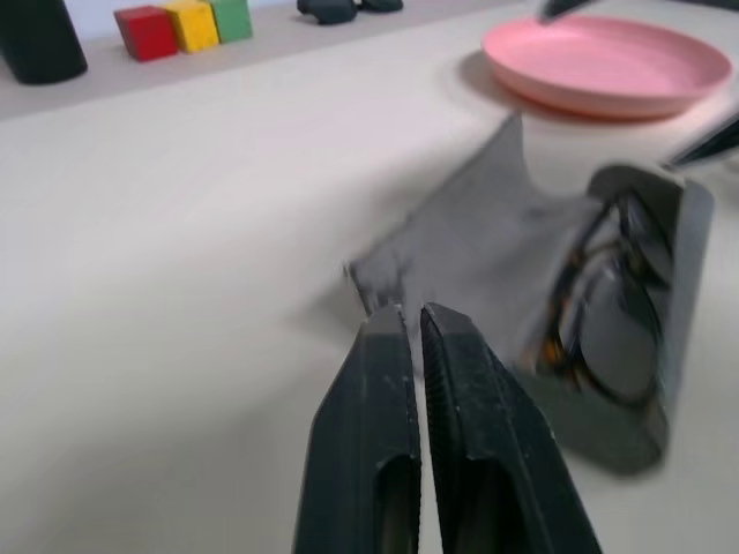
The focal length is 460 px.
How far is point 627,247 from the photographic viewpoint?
20.1 centimetres

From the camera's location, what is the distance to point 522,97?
352 millimetres

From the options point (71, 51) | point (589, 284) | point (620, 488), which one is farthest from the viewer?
point (71, 51)

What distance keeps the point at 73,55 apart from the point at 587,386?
50.7 cm

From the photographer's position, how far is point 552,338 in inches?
6.84

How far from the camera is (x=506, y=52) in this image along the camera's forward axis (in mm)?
406

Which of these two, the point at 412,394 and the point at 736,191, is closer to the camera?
the point at 412,394

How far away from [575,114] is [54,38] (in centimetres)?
45.2

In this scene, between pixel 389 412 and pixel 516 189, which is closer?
pixel 389 412

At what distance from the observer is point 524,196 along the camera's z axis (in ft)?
0.782

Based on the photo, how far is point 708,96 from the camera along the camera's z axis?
0.315 m

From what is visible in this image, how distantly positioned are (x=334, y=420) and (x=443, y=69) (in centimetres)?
39.9

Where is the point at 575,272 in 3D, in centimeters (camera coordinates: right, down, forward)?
(8.9, -0.3, 19.7)

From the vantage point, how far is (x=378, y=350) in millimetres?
75

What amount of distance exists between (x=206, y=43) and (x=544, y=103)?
1.163 ft

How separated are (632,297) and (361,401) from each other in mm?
163

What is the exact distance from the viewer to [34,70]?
1.328ft

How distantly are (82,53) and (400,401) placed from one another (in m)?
0.521

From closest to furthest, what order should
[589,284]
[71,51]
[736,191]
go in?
[589,284]
[736,191]
[71,51]

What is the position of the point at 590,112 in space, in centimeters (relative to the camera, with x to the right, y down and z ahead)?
(15.8, -12.1, 32.3)

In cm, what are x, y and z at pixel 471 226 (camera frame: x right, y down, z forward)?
(4.8, -2.5, 21.5)

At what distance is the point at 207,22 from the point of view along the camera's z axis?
0.469m

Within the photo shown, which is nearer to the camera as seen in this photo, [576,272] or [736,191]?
[576,272]
